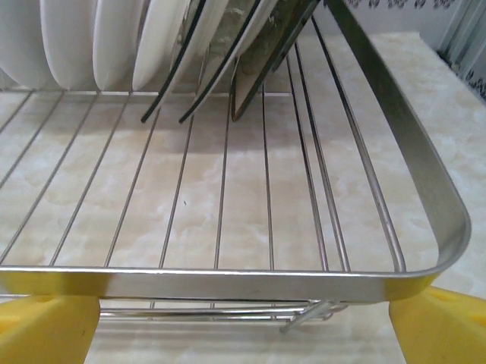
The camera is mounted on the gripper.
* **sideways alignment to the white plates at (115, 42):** left: 9 cm
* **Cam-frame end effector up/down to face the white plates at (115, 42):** up
